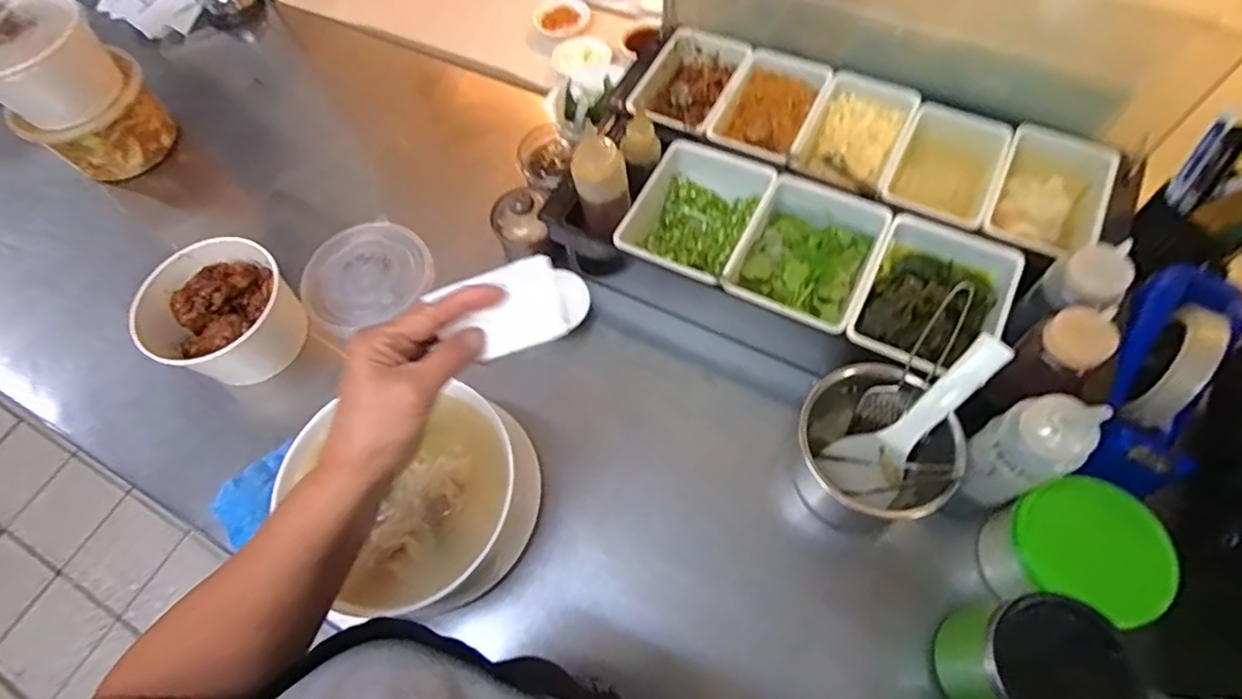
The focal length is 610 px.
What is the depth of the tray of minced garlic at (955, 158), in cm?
59.4
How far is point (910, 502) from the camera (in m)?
0.45
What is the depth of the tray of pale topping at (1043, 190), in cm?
57.4
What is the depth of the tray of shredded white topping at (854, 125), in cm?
62.2
